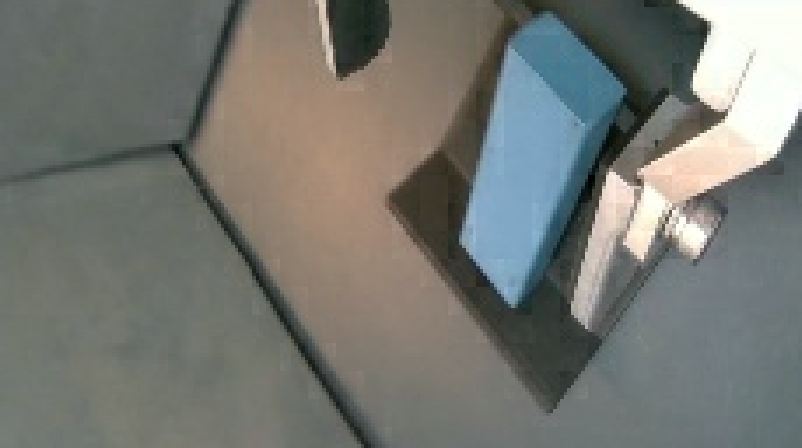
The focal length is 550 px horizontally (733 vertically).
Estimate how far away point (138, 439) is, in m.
0.351
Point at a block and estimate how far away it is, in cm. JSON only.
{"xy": [555, 106], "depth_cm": 19.8}
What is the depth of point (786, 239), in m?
0.238
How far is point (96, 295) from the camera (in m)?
0.383
